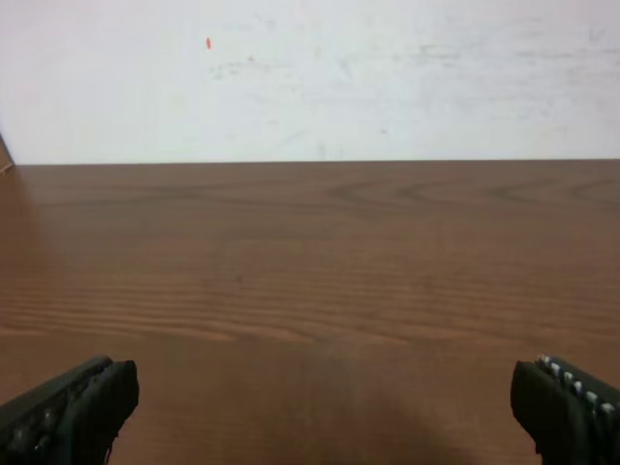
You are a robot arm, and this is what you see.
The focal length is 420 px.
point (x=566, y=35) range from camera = 49.7 centimetres
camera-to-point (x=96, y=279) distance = 41.2 centimetres
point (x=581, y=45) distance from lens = 50.1 centimetres
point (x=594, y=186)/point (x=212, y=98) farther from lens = point (x=212, y=98)
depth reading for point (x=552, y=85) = 53.0 centimetres
